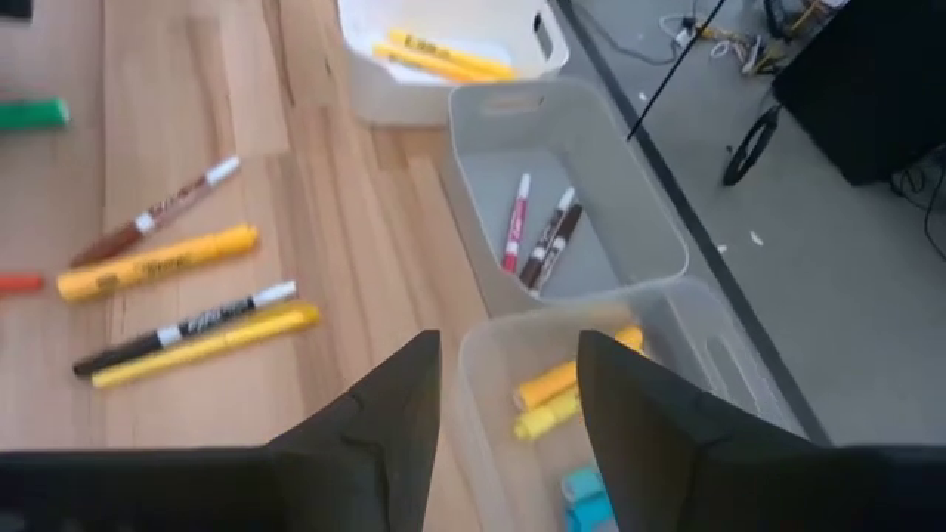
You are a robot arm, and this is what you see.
- fingertip-to-green marker displacement: 334 millimetres to the left, then 40 millimetres up, then 280 millimetres forward
- gripper tip distance to the grey bin seen at (534, 127): 368 millimetres
